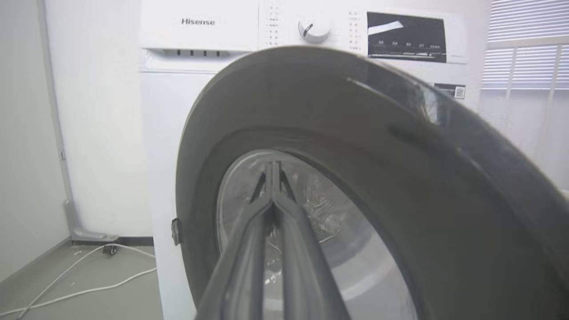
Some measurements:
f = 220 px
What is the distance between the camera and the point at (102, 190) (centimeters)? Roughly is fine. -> 100 cm
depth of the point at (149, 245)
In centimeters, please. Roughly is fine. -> 108 cm
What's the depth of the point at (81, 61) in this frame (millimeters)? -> 854 mm
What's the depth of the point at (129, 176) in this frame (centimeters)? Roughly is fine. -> 100 cm
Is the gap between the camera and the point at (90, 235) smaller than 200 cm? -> yes
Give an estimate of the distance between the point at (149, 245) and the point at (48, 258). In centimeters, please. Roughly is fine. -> 40 cm
